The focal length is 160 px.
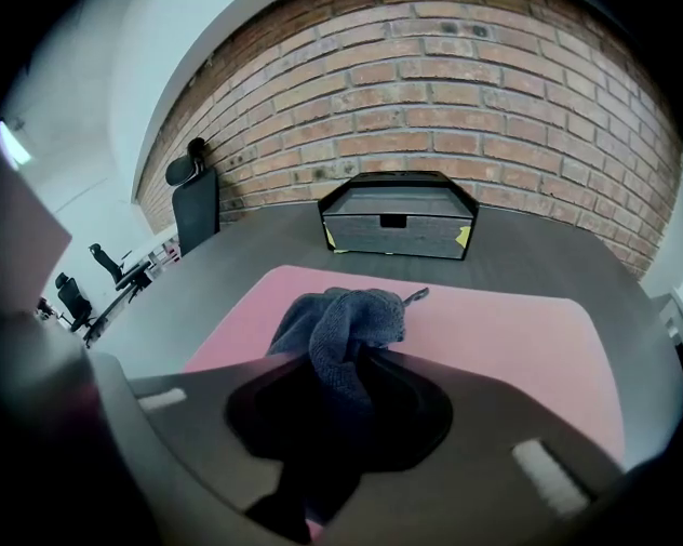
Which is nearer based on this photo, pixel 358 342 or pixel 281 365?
pixel 281 365

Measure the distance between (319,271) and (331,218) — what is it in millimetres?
75

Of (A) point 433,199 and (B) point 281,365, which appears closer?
(B) point 281,365

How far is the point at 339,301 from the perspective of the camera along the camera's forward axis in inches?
4.20

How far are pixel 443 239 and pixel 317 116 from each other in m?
0.451

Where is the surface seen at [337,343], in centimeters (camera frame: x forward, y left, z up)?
(9.3, 0.2, -4.2)

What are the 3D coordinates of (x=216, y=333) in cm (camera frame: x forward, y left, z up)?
(15.8, 14.5, -7.2)

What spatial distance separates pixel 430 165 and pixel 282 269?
40.9cm

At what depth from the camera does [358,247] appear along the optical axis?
9.17 inches

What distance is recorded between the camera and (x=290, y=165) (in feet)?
1.495

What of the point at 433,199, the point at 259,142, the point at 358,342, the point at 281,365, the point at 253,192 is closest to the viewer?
the point at 281,365

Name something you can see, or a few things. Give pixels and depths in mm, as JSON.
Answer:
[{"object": "black box", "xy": [397, 218], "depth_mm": 189}, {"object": "cloth", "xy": [347, 331], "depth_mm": 98}]

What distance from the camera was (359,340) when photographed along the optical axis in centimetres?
10.2

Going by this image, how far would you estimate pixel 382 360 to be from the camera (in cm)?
8.2

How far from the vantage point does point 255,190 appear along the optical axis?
1.870ft

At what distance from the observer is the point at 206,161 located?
1.810 feet

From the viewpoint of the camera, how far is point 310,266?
23.3 cm

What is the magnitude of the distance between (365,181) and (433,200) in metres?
0.151
